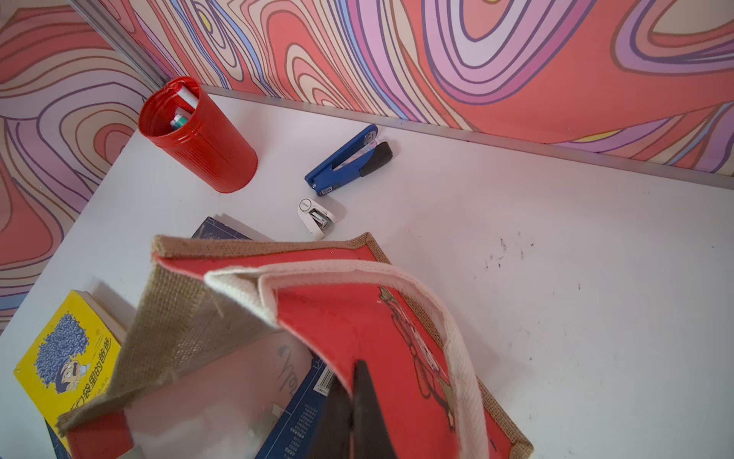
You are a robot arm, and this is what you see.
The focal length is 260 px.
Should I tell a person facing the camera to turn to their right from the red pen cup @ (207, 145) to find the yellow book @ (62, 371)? yes
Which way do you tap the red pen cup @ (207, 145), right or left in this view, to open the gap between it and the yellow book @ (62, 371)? right
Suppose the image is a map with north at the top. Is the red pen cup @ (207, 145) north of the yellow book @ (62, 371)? yes
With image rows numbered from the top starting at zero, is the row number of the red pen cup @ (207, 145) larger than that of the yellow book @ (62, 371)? no
